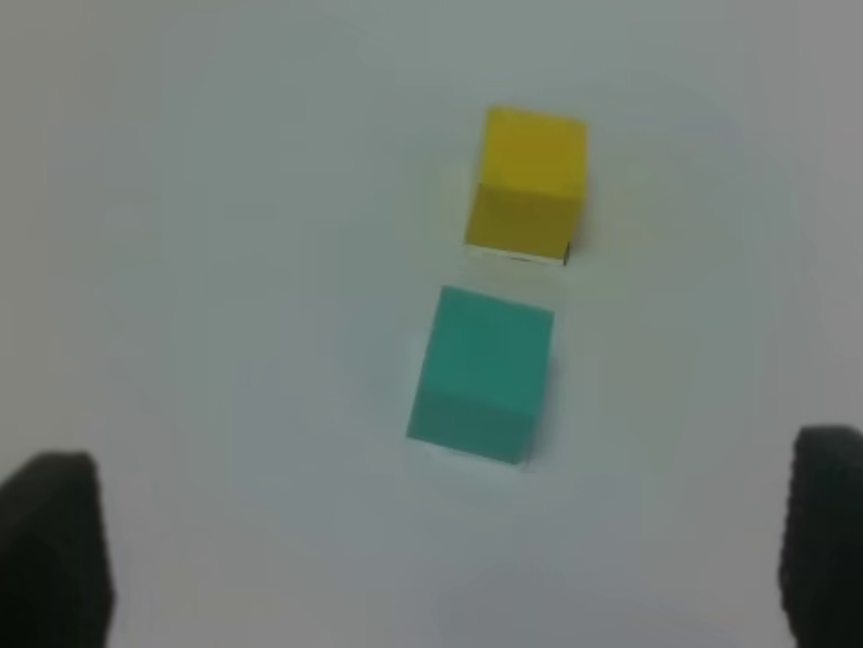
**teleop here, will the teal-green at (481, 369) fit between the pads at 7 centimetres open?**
Yes

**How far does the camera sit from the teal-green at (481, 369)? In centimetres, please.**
35.7 centimetres from the camera.

